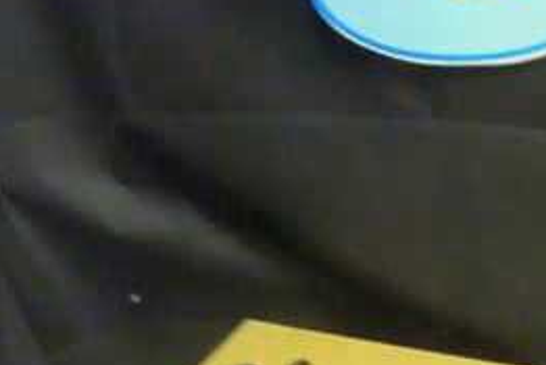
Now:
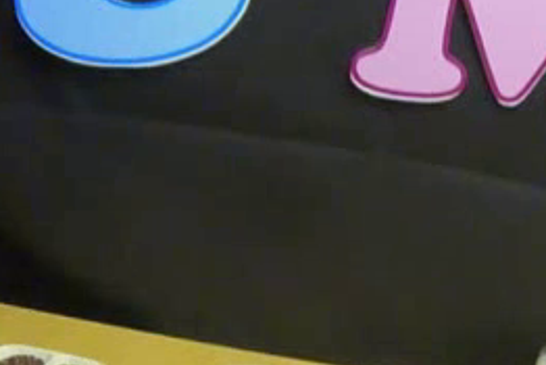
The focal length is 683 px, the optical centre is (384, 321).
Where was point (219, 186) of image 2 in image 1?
out of view
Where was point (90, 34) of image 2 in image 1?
[423, 25]
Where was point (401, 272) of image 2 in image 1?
out of view
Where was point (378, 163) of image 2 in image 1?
out of view
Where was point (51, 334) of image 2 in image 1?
out of view
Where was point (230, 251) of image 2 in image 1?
out of view
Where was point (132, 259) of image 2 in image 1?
[498, 283]
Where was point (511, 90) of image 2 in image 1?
out of view
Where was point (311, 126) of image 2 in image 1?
out of view
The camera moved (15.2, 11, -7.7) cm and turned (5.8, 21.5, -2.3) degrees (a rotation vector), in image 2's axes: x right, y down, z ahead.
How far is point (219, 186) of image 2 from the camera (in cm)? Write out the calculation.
Match in image 1: out of view, so can't triangulate
Depth ≈ 71.6 cm
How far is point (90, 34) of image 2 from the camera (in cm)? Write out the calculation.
Match in image 1: (423, 25)
Lens distortion: too large to triangulate
Depth ≈ 63.6 cm
